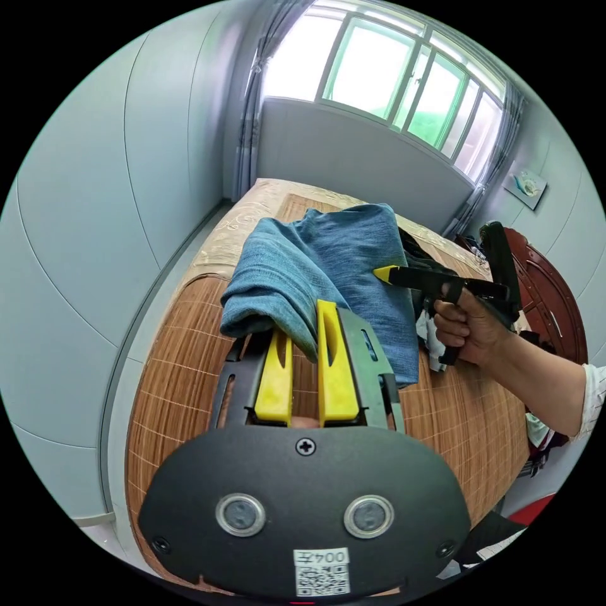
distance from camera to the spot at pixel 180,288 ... 35.6 cm
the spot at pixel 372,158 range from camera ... 133.6 cm
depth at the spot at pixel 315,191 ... 96.4 cm
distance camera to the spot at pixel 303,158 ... 145.9 cm
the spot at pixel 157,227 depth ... 89.3 cm
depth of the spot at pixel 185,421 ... 22.5 cm
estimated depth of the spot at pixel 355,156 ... 135.8 cm
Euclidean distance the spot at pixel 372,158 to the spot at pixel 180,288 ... 201.1 cm
